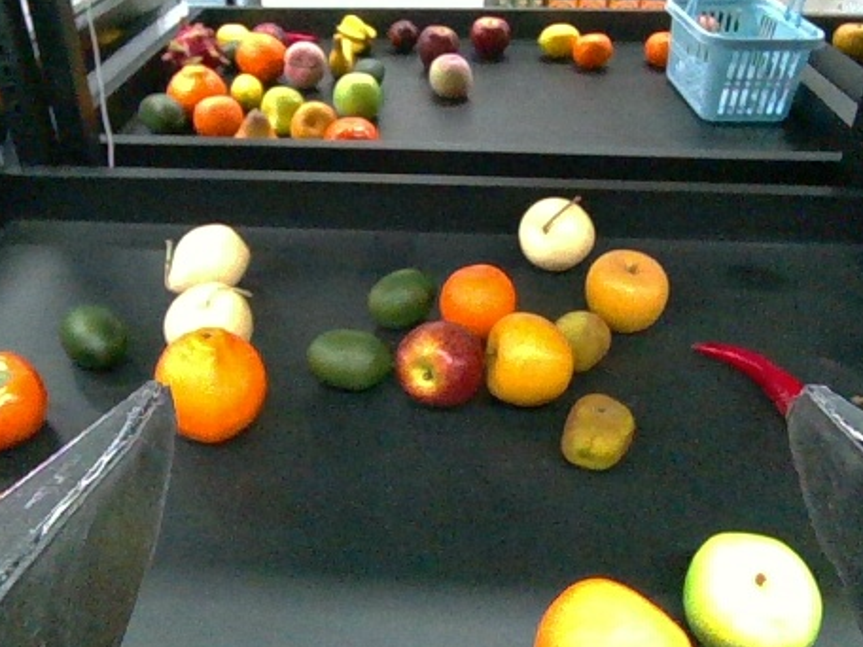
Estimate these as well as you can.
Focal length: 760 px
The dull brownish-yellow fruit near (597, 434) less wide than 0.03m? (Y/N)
N.
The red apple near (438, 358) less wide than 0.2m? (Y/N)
Y.
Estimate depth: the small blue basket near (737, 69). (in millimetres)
Around 1314mm.
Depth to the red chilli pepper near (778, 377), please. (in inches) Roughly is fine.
Around 28in.
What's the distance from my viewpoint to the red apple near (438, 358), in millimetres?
Around 679mm.
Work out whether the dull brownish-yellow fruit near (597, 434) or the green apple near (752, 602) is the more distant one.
The dull brownish-yellow fruit.
